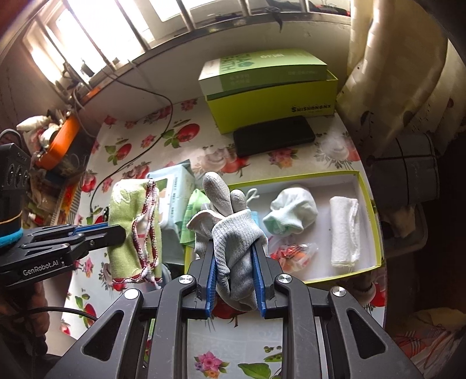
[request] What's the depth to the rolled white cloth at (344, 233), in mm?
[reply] 208mm.
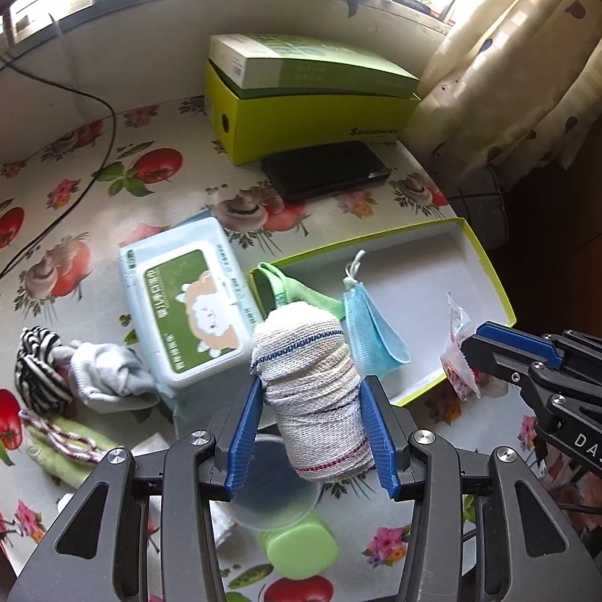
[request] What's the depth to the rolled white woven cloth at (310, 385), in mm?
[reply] 109mm.
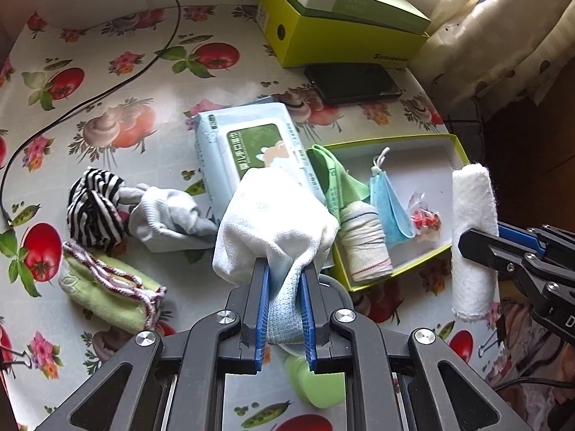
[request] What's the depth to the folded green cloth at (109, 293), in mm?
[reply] 182mm.
